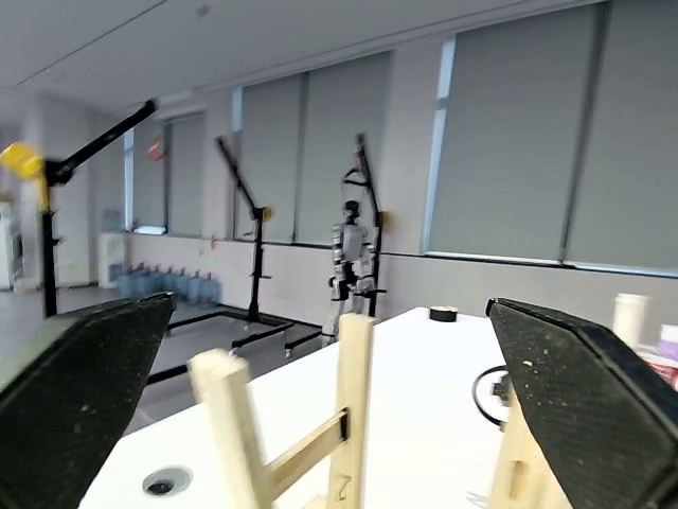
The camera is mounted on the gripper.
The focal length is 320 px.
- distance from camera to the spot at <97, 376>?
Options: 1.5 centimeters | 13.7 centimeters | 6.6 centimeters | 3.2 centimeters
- 6.6 centimeters
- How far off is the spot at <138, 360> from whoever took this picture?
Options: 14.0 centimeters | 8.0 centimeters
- 8.0 centimeters
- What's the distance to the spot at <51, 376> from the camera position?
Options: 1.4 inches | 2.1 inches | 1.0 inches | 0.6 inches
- 2.1 inches
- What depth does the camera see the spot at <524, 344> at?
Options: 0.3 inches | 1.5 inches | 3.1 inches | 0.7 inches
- 3.1 inches
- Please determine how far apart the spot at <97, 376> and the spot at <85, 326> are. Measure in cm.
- 1.1 centimeters
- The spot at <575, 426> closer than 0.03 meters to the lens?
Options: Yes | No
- No
